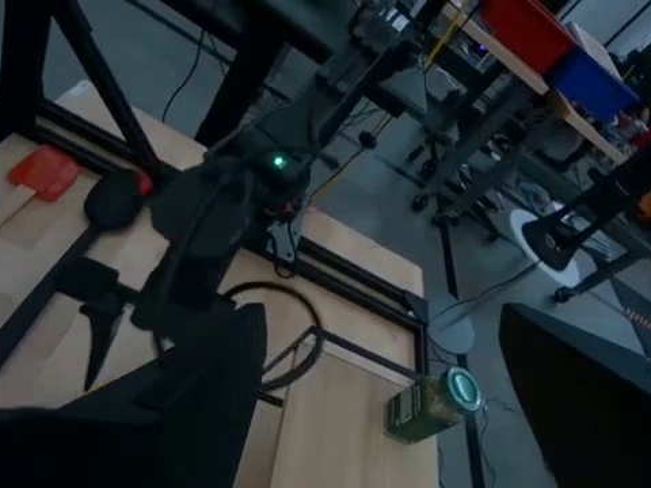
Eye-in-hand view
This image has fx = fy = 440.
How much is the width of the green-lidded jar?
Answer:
about 52 mm
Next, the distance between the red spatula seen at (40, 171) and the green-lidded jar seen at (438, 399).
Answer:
about 589 mm
